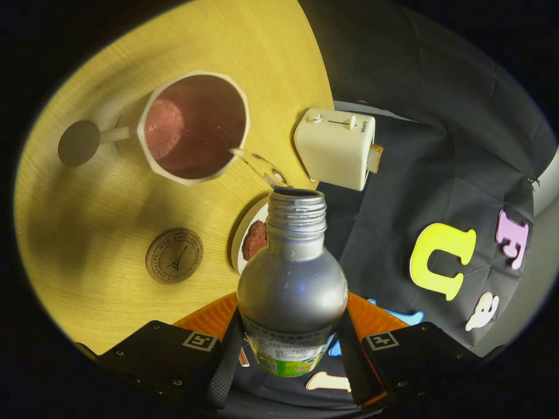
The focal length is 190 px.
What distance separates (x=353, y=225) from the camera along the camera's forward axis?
642 millimetres

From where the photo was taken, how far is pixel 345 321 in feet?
0.301

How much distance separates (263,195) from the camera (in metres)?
0.399

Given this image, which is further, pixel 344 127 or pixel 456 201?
pixel 456 201

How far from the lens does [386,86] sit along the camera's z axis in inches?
21.60

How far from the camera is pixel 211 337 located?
68 mm

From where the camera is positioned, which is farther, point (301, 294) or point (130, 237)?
point (130, 237)

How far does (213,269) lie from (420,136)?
98.2 centimetres

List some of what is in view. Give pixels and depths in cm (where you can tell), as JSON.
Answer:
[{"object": "coaster", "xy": [174, 255], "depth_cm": 23.9}, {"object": "cup", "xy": [196, 125]}, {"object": "bottle", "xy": [292, 285], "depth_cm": 8.4}, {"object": "table", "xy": [91, 233]}]

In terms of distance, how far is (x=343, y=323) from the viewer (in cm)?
9.2

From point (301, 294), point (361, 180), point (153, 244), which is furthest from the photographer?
point (361, 180)

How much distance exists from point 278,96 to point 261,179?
0.205 metres

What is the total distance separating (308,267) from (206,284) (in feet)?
0.974

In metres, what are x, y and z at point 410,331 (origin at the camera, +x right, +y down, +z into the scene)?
(0.064, 0.070, 0.058)

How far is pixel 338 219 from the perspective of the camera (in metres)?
0.665

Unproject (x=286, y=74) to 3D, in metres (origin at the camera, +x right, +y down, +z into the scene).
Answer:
(0.006, -0.333, 0.308)

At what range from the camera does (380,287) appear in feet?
1.790

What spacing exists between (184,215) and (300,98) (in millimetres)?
392
